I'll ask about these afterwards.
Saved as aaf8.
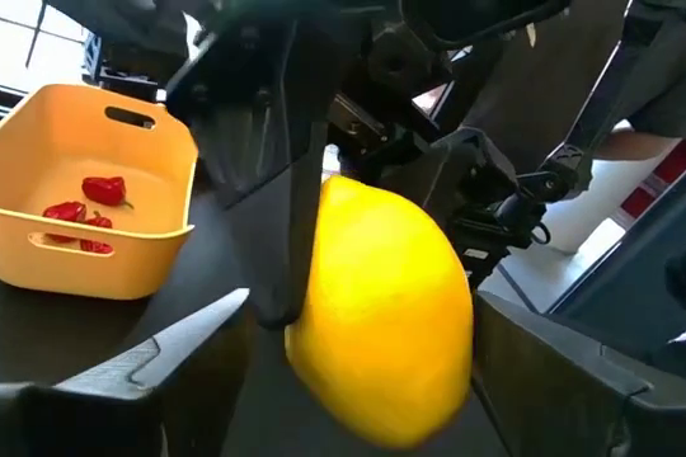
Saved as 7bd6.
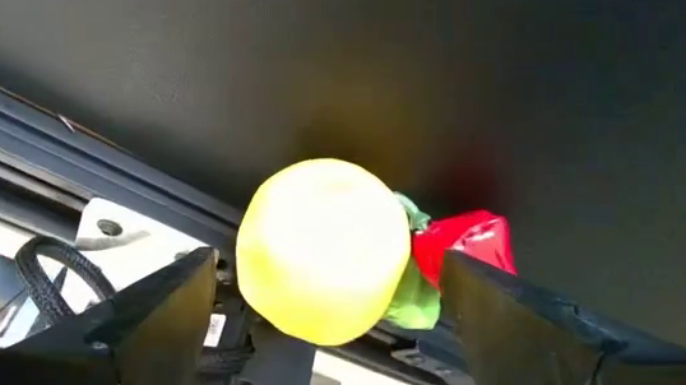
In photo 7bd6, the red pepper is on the right.
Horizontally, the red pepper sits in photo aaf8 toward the left.
